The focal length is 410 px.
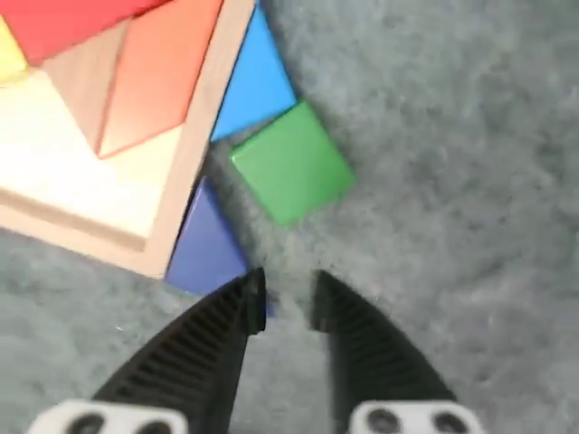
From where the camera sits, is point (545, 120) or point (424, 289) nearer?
point (545, 120)

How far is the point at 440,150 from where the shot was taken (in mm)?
159

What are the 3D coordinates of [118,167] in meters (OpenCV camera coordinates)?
(-0.068, -0.019, 0.155)

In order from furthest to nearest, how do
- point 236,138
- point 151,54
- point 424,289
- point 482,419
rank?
1. point 482,419
2. point 424,289
3. point 236,138
4. point 151,54

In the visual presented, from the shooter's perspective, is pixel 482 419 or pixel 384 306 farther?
pixel 482 419

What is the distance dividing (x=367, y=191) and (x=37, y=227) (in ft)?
0.422

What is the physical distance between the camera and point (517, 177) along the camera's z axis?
0.163 m

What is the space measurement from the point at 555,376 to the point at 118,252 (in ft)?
0.674

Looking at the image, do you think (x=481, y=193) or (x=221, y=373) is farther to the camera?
(x=481, y=193)

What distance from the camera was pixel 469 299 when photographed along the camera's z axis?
0.180 metres

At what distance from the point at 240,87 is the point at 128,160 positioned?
0.052 metres

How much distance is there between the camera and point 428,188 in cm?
16.4

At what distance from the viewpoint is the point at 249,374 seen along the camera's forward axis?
0.192 m

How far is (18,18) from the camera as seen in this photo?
13.1 cm

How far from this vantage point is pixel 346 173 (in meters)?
0.153

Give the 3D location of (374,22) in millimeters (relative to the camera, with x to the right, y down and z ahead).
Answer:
(27, -68, 143)

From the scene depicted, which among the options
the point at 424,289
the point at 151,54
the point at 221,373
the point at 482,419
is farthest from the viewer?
the point at 482,419

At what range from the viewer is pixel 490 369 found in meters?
0.192

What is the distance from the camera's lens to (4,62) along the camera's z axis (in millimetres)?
136

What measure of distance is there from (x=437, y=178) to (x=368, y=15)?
6.6 cm

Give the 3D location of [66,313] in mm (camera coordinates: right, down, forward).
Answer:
(-101, 42, 180)

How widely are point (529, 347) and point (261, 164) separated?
14.9 cm

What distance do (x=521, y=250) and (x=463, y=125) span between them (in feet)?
0.200
